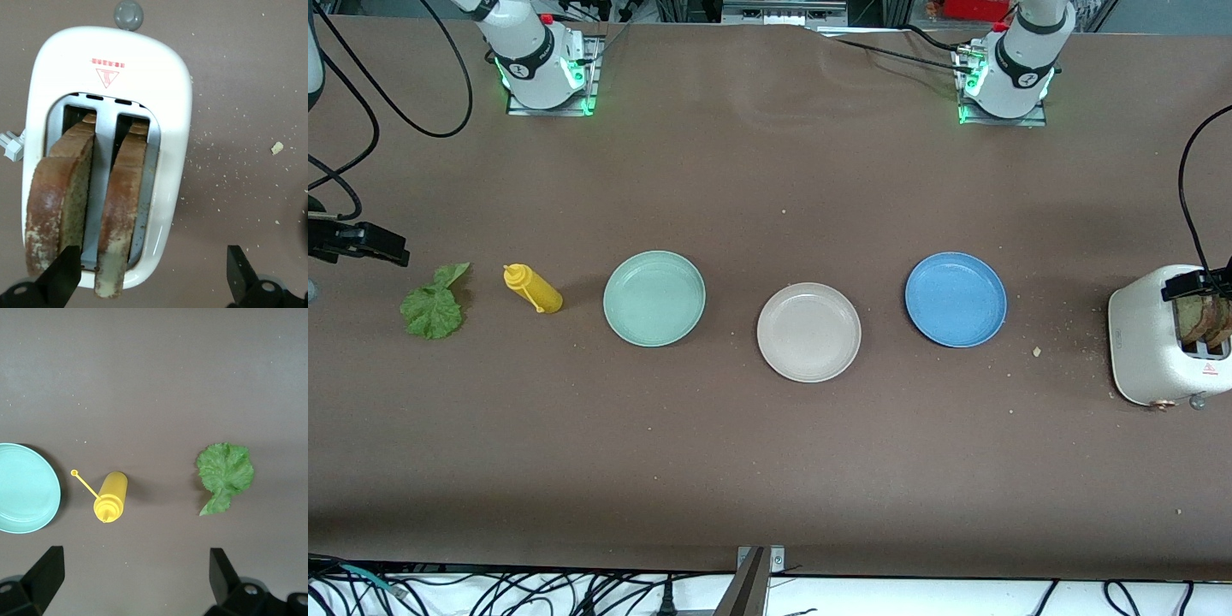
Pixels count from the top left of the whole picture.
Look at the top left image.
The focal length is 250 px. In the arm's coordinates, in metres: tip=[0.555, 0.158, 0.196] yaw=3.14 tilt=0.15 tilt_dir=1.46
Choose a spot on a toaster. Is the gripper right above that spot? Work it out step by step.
Toaster: at (168, 96)
Where the gripper would land: (158, 219)
Error right in the image ≈ 0.011 m
Error up in the image ≈ 0.099 m
Image right, in the arm's axes = (cos(yaw), sin(yaw)) = (cos(3.14), sin(3.14)) = (-1.000, 0.002)
Image up, in the arm's axes = (-sin(yaw), cos(yaw)) = (-0.002, -1.000)
Move = error right * image right + error up * image up = 0.011 * (-1.000, 0.002) + 0.099 * (-0.002, -1.000) = (-0.011, -0.099) m
New position = tip + move = (0.555, 0.158) + (-0.011, -0.099) = (0.544, 0.059) m
Length of the move = sqrt((-0.011)^2 + (-0.099)^2) = 0.100 m
Lined up (within 0.02 m)? 0.100 >= 0.02, so no
